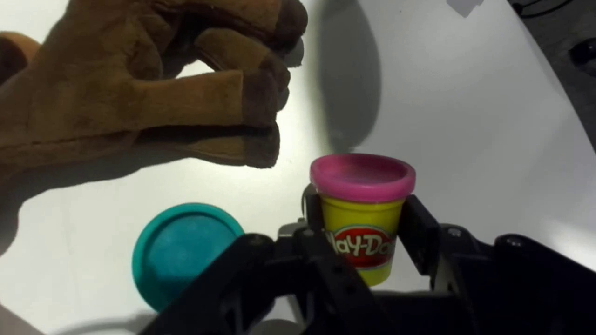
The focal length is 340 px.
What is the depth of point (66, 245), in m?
0.195
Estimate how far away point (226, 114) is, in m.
0.169
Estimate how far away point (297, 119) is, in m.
0.218
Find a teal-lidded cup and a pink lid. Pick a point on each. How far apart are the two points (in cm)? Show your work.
Teal-lidded cup: at (183, 260), depth ≈ 15.7 cm
Pink lid: at (363, 183), depth ≈ 15.1 cm
Offset in the image plane ≈ 8.9 cm
Depth offset = 15.7 - 15.1 = 0.6 cm
Distance = √(offset in the image plane² + depth offset²) = √(8.9² + 0.6²) = 8.9 cm
